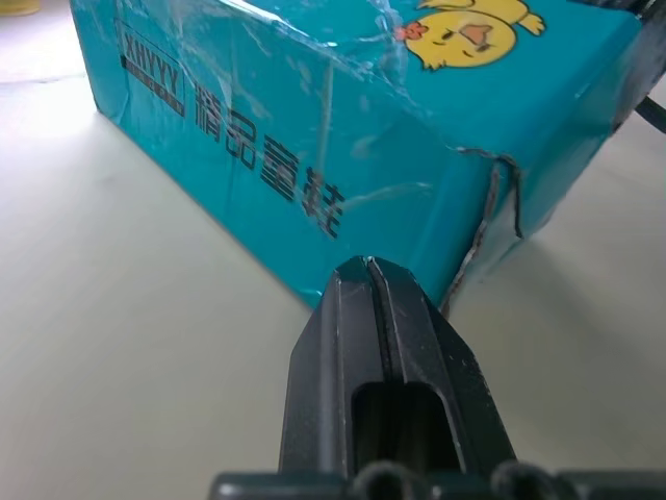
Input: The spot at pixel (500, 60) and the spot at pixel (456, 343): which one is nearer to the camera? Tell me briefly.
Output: The spot at pixel (456, 343).
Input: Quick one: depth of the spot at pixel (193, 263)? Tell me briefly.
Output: Somewhere near 15.4cm.
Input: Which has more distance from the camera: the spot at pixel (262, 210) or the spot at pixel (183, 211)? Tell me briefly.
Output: Looks like the spot at pixel (183, 211).
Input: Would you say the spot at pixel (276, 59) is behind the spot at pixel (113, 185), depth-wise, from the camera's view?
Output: nope
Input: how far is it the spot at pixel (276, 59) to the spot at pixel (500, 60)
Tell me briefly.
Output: Around 5.8cm, point to point.
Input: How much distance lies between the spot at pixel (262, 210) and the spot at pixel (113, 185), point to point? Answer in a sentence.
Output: I'd say 7.9cm.
